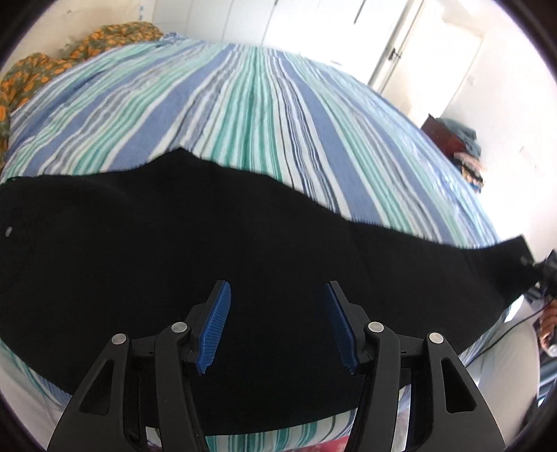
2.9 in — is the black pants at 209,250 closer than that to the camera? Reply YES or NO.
NO
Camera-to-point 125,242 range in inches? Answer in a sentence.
I'd estimate 5.2 in.
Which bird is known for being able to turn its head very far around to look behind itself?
The owl
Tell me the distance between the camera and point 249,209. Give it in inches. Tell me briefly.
Looks like 7.2 in.
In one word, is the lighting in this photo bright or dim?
Bright
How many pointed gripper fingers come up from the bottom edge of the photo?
There are two pointed gripper fingers.
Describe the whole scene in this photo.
A large piece of black clothing, which looks like a pair of pants, is spread out over a pale striped sheet. Two pointed gripper fingers reach in from the bottom edge, and some patterned cloth shows near the top left and the right side.
